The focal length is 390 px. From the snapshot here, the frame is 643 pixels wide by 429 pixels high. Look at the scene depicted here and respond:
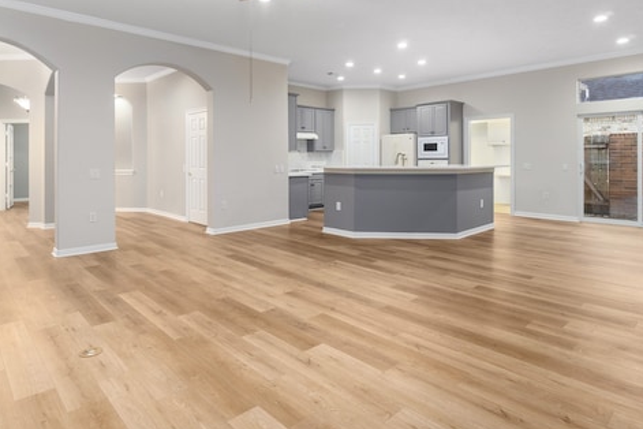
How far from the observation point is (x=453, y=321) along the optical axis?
284cm

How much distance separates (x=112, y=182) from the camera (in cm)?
507

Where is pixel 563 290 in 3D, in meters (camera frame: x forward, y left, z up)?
(3.49, -2.12, -0.65)

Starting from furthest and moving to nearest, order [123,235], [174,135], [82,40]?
[174,135] > [123,235] > [82,40]

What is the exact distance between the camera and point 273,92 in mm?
6679

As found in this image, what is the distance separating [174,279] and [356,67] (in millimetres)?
5608

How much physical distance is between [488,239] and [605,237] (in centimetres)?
182

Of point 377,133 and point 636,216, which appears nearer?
point 636,216

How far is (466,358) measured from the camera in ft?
7.60

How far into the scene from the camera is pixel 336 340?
2.56 m

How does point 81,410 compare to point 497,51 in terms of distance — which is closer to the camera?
point 81,410

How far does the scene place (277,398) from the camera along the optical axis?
1952mm

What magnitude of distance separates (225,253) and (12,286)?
208 cm

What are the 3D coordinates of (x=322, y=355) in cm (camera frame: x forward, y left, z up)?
(236, -1, -83)

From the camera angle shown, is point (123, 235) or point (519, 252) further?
point (123, 235)

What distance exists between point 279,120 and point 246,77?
0.93m

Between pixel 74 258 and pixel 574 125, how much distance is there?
8.26 meters

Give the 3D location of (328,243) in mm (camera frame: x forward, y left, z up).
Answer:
(5464, -94, -394)

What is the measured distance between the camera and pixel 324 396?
197cm

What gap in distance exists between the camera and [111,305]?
10.4 ft

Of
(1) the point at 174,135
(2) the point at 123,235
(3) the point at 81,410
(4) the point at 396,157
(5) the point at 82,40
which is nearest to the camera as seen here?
(3) the point at 81,410

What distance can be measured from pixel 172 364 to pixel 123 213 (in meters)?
7.13

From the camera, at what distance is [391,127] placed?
9677 millimetres
